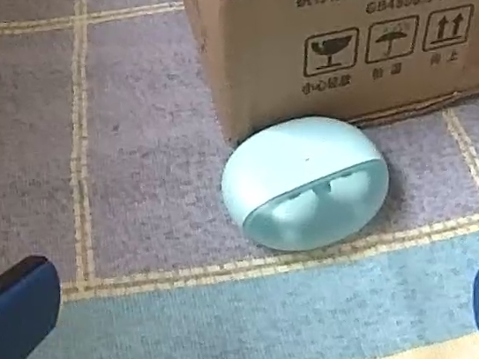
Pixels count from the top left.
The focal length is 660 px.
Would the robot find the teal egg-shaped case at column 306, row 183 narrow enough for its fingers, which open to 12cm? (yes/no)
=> yes
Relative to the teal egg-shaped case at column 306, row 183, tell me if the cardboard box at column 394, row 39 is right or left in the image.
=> right
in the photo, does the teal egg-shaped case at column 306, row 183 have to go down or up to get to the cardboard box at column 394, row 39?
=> up
